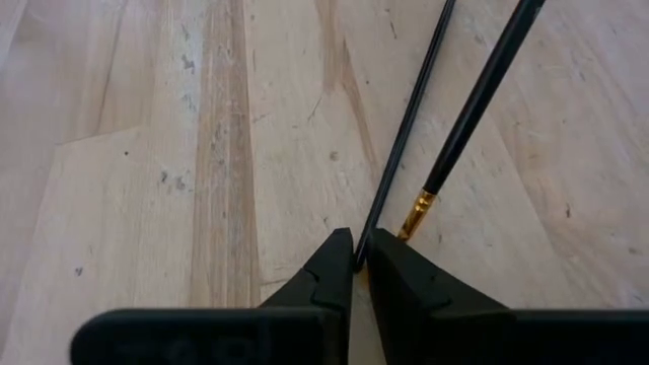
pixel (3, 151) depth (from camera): 101 mm.
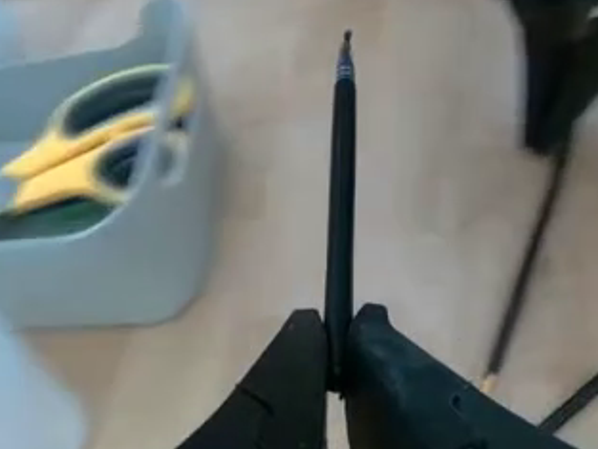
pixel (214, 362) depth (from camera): 256 mm.
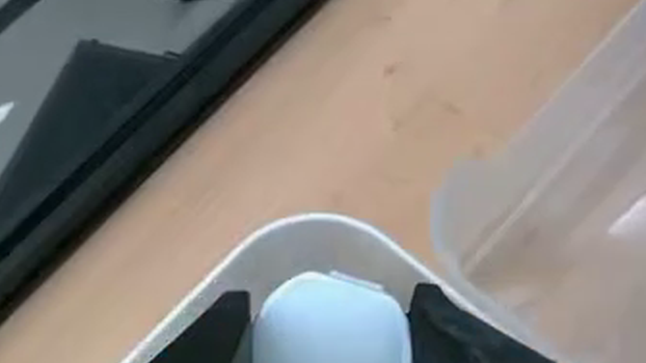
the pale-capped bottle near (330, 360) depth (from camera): 102 mm.
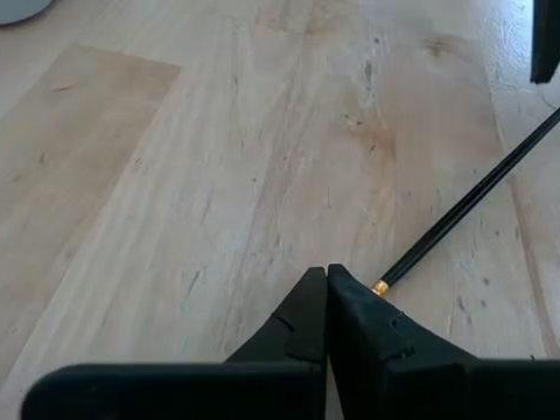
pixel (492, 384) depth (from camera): 35 mm.
